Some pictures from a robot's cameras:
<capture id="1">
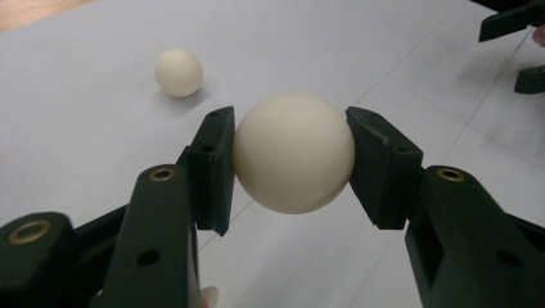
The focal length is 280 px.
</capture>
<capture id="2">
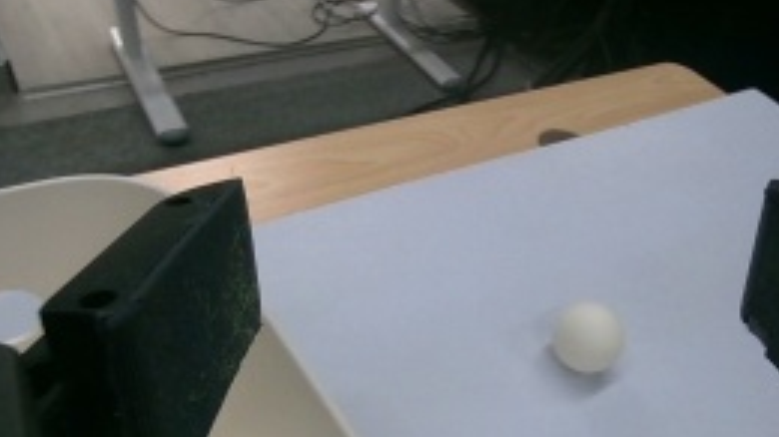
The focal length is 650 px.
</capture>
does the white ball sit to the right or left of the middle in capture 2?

Right

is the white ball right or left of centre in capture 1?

Left

